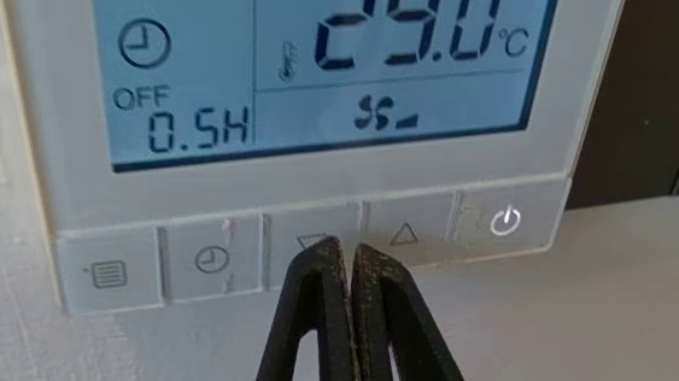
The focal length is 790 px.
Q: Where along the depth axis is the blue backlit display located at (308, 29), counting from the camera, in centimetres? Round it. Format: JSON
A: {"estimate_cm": 11}
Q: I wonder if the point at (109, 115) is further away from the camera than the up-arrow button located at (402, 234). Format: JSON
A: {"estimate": false}
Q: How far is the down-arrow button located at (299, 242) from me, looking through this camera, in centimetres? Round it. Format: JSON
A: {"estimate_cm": 13}
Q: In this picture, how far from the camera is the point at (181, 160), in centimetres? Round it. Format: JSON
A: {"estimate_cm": 12}
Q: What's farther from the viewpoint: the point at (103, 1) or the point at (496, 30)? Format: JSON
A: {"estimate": "point at (496, 30)"}
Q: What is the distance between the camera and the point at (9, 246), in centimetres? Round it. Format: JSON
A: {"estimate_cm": 13}
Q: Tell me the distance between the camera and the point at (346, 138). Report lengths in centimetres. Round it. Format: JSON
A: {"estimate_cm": 12}
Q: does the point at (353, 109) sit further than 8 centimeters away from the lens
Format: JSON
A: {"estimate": true}
